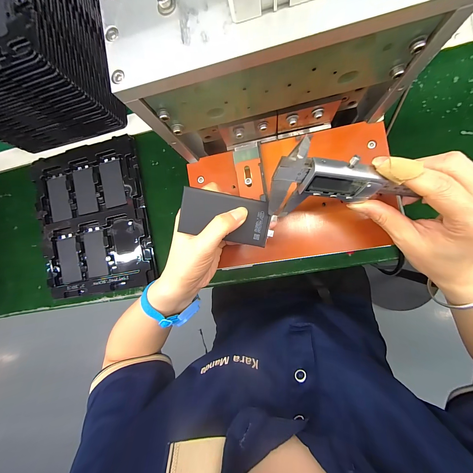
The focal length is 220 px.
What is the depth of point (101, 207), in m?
0.410
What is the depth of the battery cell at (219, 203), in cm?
21.5
